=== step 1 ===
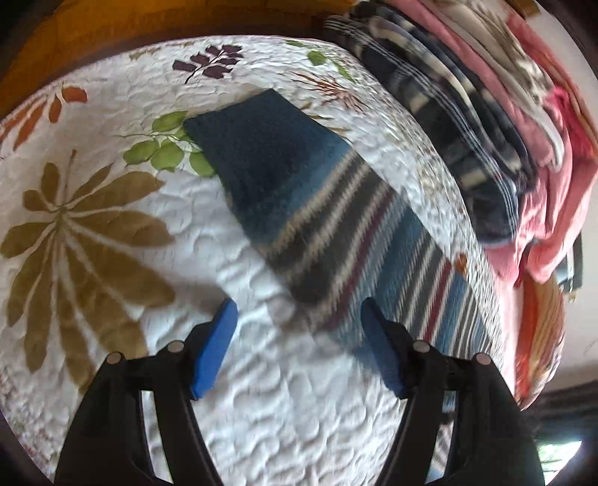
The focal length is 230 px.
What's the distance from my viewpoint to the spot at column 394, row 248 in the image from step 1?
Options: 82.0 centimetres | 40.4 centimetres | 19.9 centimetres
19.9 centimetres

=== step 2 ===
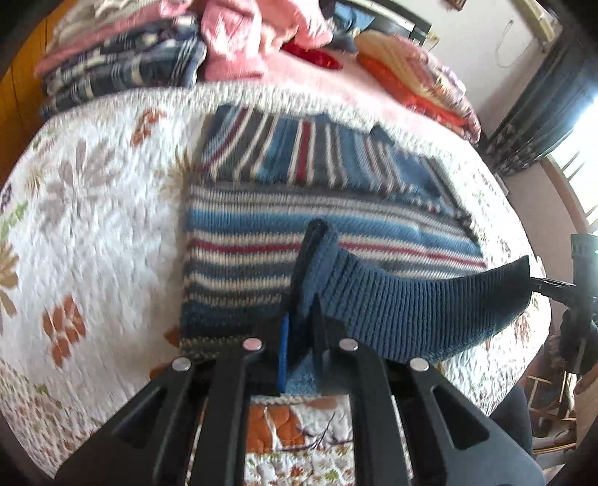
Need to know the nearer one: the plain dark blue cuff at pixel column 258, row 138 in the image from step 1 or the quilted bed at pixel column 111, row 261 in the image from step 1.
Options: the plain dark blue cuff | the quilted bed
the quilted bed

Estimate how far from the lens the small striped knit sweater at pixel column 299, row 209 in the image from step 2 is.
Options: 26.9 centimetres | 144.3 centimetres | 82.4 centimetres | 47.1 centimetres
26.9 centimetres

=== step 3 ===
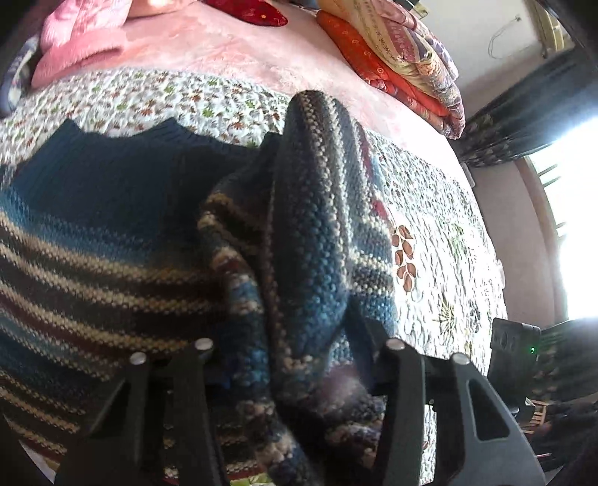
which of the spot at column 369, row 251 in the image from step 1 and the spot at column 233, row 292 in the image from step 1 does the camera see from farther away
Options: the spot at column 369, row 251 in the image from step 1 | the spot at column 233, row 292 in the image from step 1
the spot at column 369, row 251 in the image from step 1

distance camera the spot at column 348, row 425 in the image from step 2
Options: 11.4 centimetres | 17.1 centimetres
17.1 centimetres

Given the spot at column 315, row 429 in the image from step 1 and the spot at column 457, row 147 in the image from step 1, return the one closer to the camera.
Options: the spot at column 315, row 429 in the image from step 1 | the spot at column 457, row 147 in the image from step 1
the spot at column 315, row 429 in the image from step 1

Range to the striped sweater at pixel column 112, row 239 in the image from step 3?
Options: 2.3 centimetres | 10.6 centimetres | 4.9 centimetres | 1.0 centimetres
10.6 centimetres

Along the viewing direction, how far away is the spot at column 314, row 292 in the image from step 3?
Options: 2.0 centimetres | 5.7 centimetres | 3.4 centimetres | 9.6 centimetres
9.6 centimetres

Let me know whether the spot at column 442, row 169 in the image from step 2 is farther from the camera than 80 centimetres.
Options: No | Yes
No

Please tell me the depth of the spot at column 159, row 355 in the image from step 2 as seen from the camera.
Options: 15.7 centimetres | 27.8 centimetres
15.7 centimetres

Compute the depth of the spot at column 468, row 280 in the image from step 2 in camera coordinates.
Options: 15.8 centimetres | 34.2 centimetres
15.8 centimetres

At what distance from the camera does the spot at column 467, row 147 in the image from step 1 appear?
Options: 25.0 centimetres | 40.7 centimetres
25.0 centimetres

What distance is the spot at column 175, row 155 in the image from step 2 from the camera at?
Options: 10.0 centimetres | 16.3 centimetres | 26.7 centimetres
26.7 centimetres

